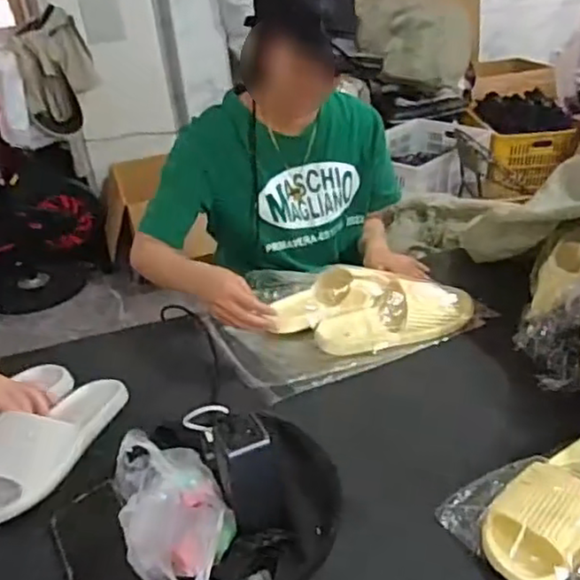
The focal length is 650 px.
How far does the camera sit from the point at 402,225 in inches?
60.68

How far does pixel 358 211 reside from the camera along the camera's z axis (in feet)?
4.46

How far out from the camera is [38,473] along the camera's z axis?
778 millimetres

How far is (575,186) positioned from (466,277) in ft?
1.04

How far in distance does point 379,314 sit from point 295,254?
15.03 inches

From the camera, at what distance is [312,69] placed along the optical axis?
3.697ft

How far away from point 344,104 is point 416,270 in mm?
359

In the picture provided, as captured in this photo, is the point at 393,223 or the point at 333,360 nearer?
the point at 333,360

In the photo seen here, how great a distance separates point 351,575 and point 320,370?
1.077ft

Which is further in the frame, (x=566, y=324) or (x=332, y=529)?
(x=566, y=324)

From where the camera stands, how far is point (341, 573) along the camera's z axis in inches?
25.62

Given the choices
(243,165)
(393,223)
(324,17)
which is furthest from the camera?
(393,223)

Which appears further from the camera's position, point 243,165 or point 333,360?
point 243,165

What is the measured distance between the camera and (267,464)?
26.72 inches

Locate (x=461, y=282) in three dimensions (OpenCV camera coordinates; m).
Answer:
(0.327, -0.015, 1.202)

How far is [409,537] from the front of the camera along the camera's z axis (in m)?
0.67

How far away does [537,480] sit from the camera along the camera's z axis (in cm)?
65.0

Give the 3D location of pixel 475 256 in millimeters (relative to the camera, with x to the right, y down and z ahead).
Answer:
(351, -63, 1198)

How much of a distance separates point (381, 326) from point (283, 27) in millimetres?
532

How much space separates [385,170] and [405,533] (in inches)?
33.62

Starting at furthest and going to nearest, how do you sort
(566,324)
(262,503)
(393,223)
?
(393,223)
(566,324)
(262,503)

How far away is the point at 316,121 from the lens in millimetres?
1255

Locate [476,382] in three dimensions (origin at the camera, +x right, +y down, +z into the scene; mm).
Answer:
(277, 135, 928)
